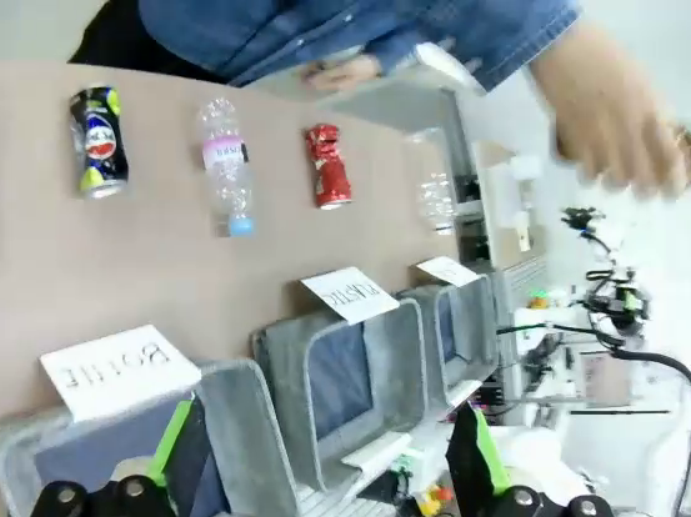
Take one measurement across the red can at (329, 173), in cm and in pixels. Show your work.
Physical span ≈ 13.4 cm
Edge pixels: (322, 123), (335, 207)
Span in pixels = √((335 - 322)² + (207 - 123)²) = 85 px
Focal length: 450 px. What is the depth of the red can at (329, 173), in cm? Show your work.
Distance from the camera = focal length · physical span / span in pixels = 450 · 13.4 / 85 = 70.9 cm
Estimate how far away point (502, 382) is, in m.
2.073
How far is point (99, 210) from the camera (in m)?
0.449
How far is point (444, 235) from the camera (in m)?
1.032
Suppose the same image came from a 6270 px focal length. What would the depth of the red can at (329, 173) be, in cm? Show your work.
Distance from the camera = focal length · physical span / span in pixels = 6270 · 13.4 / 85 = 988.4 cm
